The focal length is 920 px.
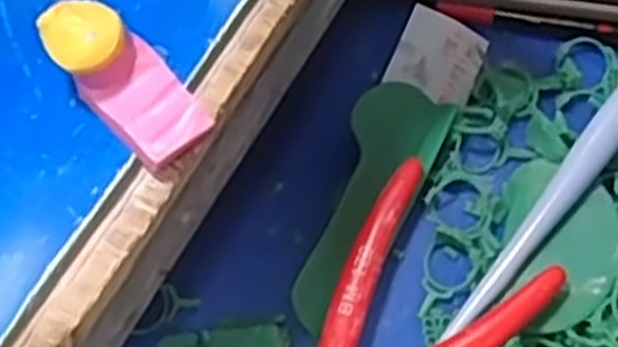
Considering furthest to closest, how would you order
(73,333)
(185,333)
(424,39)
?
(424,39)
(185,333)
(73,333)

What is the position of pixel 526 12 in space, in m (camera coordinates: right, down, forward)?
(0.093, -0.069, 0.390)

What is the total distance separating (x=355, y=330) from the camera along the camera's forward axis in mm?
338

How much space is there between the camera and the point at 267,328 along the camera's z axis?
0.343 metres

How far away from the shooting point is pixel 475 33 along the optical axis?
392 mm

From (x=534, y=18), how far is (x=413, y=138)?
8.0 centimetres

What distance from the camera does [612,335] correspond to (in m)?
0.335

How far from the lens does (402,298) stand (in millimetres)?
359

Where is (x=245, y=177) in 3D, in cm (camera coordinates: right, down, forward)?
(-2.5, 0.2, 37.1)

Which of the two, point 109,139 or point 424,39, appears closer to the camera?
point 109,139

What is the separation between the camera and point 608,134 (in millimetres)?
363

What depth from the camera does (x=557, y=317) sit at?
342 mm

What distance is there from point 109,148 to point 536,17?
0.217 m

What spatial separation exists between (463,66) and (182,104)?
17.9 cm

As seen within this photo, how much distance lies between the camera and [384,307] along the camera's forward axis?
0.359 metres

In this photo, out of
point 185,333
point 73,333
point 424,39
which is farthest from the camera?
point 424,39

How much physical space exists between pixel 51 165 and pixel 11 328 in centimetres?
4.3

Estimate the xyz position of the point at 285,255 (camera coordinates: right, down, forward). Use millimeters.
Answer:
(-9, 32, 364)

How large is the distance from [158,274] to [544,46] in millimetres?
210

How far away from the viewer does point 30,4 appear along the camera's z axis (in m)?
0.266

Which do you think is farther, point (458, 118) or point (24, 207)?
point (458, 118)

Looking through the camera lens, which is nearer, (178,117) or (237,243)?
(178,117)

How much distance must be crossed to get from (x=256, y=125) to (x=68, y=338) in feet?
0.307
